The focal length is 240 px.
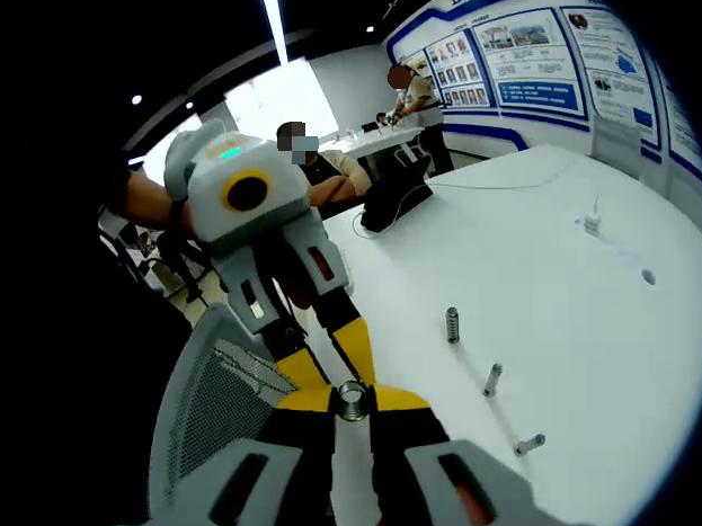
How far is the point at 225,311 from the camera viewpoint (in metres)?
0.280

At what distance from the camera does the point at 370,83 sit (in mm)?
3545

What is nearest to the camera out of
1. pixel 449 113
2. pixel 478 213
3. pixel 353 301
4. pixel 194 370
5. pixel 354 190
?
pixel 194 370

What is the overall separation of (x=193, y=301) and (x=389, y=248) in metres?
3.059

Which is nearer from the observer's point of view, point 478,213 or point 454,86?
point 478,213

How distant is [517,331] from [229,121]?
4841mm

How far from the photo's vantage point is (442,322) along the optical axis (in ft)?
0.992

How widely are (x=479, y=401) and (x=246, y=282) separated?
0.255 metres

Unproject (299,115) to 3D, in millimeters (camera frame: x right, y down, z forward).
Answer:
(-936, -2676, 3618)

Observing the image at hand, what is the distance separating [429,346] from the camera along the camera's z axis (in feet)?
0.921

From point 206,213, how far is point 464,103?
11.479 ft

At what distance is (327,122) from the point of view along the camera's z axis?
3768 mm

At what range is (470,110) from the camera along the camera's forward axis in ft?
7.816

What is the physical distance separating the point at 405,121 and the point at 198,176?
247.3 centimetres

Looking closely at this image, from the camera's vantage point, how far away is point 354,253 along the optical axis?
52.3 centimetres

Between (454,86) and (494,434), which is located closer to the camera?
(494,434)

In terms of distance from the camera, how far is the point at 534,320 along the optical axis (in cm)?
23.9

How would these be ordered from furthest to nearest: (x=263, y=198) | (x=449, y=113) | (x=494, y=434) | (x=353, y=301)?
(x=449, y=113) → (x=353, y=301) → (x=494, y=434) → (x=263, y=198)

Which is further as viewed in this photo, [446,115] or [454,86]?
[446,115]

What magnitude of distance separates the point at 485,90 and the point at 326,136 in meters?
2.798

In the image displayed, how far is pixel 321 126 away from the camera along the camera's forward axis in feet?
12.444

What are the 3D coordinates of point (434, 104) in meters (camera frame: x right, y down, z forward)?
(0.812, -1.585, 1.859)

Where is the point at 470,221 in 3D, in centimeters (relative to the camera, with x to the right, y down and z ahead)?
(25.8, -9.3, 46.3)
